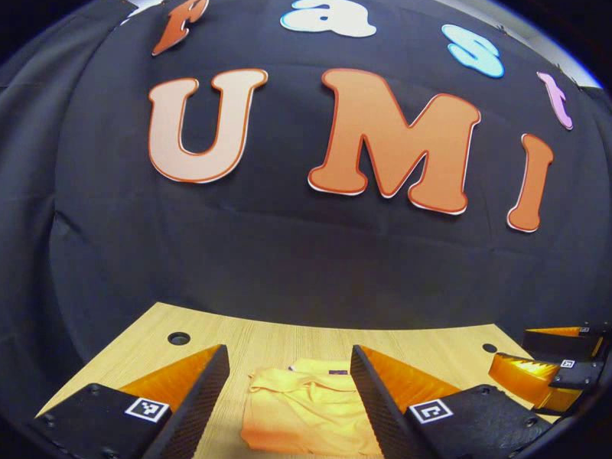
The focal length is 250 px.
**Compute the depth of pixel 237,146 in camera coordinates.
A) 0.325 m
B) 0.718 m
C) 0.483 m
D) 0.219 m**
C

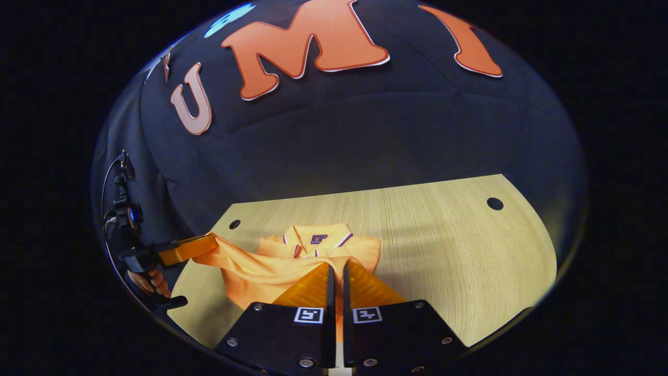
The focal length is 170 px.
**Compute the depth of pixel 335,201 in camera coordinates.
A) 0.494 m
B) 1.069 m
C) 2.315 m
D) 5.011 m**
A

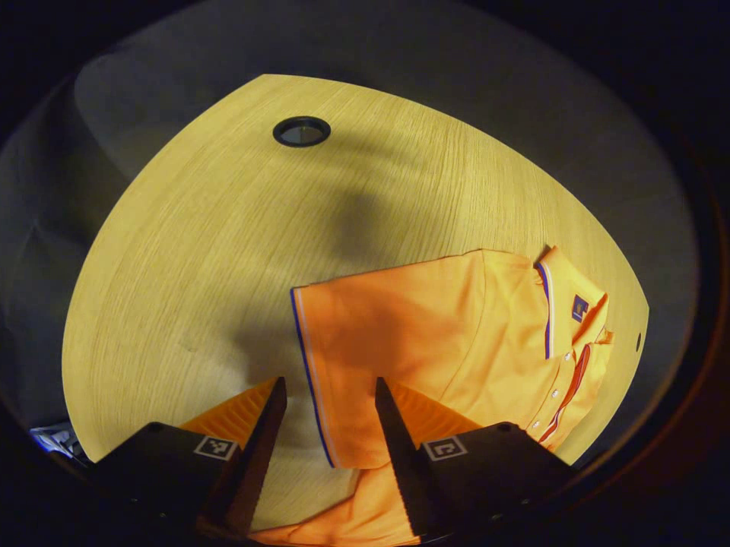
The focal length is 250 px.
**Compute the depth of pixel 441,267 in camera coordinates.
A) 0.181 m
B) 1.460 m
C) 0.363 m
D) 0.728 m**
A

